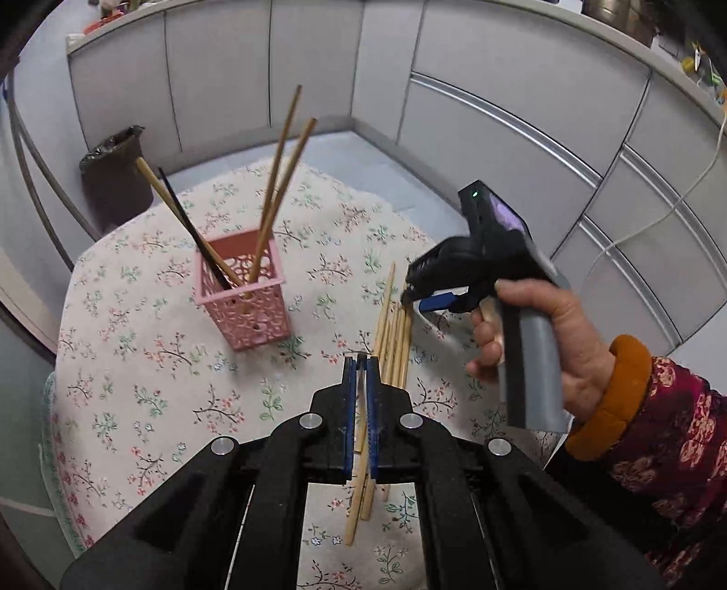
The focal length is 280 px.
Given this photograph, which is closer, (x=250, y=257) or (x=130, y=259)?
(x=250, y=257)

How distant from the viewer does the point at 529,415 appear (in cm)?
14.0

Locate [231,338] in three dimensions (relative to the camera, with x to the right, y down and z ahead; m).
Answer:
(-0.133, 0.044, 0.260)

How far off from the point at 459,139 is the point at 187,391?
93.7 cm

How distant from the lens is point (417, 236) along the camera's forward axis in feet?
1.37

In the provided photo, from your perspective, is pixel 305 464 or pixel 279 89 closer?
pixel 305 464

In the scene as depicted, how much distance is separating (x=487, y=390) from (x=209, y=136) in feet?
4.21

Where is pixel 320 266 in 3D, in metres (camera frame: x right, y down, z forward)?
(-0.056, -0.037, 0.365)

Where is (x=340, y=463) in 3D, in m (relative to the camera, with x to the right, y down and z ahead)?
(-0.006, 0.045, 0.066)

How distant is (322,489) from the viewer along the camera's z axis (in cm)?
21.1

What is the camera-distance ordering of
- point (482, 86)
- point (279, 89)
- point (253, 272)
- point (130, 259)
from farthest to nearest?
point (279, 89), point (482, 86), point (130, 259), point (253, 272)

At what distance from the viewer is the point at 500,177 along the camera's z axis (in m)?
0.70

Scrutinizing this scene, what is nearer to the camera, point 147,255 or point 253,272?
point 253,272

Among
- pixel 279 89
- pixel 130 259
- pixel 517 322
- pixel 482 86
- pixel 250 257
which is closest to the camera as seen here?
pixel 517 322

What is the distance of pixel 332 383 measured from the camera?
27.6 cm

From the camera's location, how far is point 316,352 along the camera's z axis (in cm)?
29.4

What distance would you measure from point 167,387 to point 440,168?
98.5 cm

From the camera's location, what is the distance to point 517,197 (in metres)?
0.69

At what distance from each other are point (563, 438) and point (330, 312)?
334 millimetres

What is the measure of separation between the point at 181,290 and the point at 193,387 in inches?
5.22

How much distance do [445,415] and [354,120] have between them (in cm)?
139.3

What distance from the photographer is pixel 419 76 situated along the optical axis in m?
0.76

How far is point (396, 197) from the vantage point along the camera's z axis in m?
0.94
